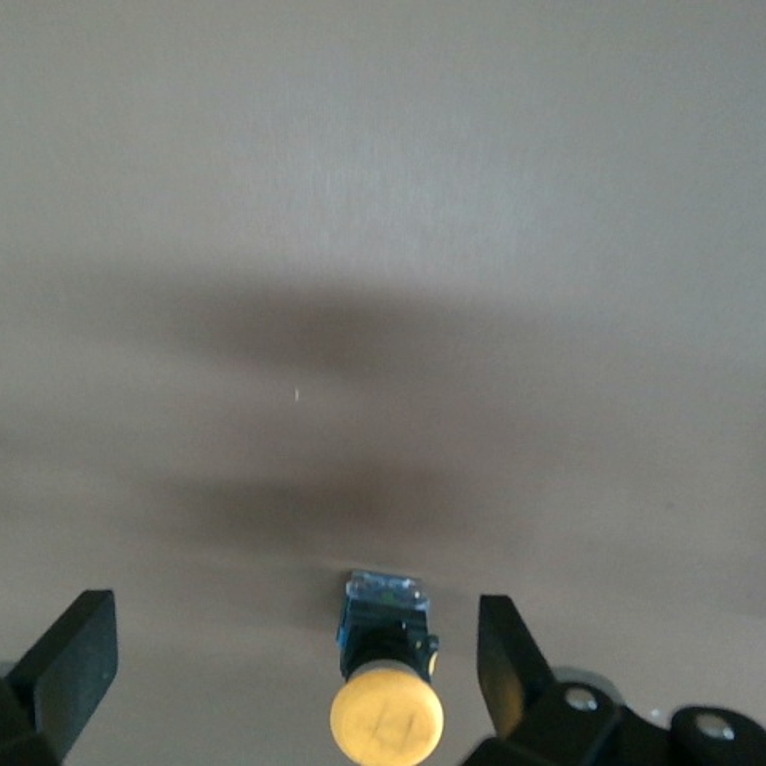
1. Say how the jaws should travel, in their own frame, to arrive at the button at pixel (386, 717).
right 2.6 cm; down 5.8 cm; forward 3.9 cm
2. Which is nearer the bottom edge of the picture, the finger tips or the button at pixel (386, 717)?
the button at pixel (386, 717)
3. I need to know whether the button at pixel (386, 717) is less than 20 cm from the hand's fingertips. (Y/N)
Y
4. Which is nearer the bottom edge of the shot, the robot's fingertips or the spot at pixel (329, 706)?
the spot at pixel (329, 706)
